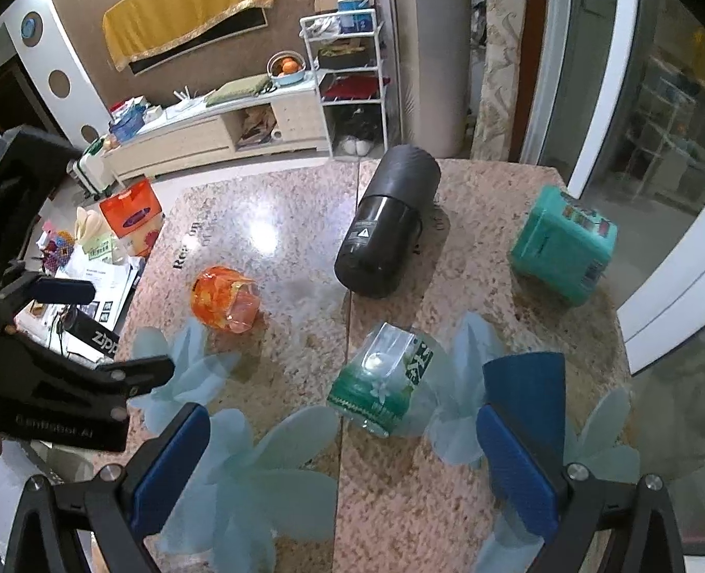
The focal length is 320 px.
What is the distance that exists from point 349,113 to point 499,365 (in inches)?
65.90

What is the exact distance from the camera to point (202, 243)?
41.9cm

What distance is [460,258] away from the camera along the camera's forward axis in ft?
1.143

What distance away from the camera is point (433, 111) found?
1339 mm

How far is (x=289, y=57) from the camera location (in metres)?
1.355

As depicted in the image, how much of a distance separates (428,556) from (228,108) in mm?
1919

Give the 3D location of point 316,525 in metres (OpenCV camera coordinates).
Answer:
(-0.031, 0.209, 0.221)

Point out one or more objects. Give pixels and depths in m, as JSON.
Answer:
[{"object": "blue cup", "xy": [529, 380], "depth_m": 0.205}, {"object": "bench", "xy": [290, 250], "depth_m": 0.386}]

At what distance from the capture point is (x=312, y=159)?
169.8 centimetres

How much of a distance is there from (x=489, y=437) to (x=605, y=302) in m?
0.323

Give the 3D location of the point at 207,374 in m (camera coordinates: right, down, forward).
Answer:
(-0.158, 0.094, 0.312)

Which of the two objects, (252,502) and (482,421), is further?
(252,502)

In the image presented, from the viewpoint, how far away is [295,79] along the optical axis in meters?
1.395

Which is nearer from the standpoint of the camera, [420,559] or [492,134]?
[420,559]

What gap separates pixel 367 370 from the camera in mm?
232

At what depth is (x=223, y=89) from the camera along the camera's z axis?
4.872 ft

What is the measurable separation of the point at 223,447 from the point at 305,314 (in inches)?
6.48

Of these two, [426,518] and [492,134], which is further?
[492,134]
